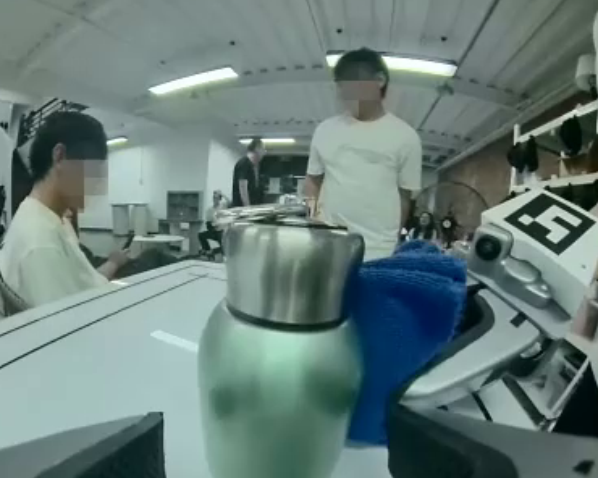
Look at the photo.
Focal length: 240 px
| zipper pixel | Not visible |
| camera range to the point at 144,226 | 4.76 metres |
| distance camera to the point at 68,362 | 0.15 metres |
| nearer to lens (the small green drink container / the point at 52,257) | The small green drink container |
